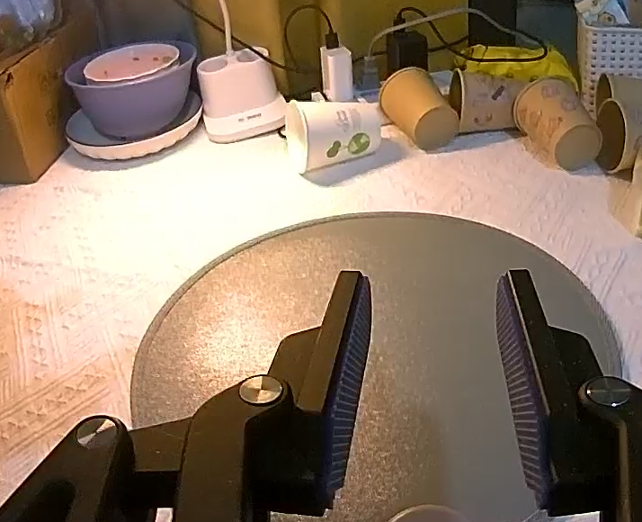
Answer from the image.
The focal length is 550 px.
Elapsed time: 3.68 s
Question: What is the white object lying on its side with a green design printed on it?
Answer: A paper cup.

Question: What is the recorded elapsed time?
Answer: 3.68 s

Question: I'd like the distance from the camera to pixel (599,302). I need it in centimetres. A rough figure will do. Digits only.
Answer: 36

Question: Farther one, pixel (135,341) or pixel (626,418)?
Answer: pixel (135,341)

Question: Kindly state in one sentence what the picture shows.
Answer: The picture shows an open black gripper above a round grey mat on a cloth-covered table, with bowls, paper cups and cables in the background.

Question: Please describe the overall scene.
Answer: Two black gripper fingers with ridged inner pads extend over a round grey mat on a table covered with a white textured cloth. Along the back of the table are stacked bowls on a plate, a white device, several paper cups lying on their sides, and assorted cables. A cardboard box stands at the left, and a white basket is partly visible at the right.

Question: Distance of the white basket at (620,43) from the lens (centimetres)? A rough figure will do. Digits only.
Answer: 50

